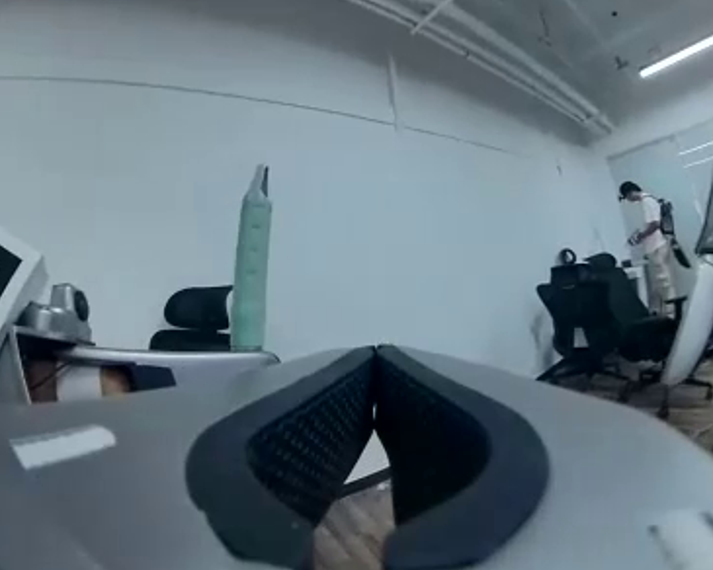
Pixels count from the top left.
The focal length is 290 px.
What is the depth value of the spot at <295, 182>?
Answer: Approximately 1.44 m.
Of the spot at <545, 168> and the spot at <512, 356>, is the latter farther from the camera? Yes or no?
Answer: No.
What is the distance between the camera and the spot at <381, 225>?
Answer: Approximately 1.70 m.
Determine the additional camera distance of the spot at <639, 239> over the spot at <163, 268>.
Answer: Approximately 1.26 m.
Estimate depth: the spot at <567, 155>.
Answer: Approximately 2.97 m.
Distance from the spot at <163, 268> to the spot at <381, 225>?
Answer: Approximately 1.14 m.
Give an estimate of the distance between the spot at <512, 356> and the spot at <639, 239>.
Answer: Approximately 2.07 m.
Please compute the straight-line distance between the spot at <545, 168> and the spot at <567, 155>.
Answer: Approximately 0.78 m.
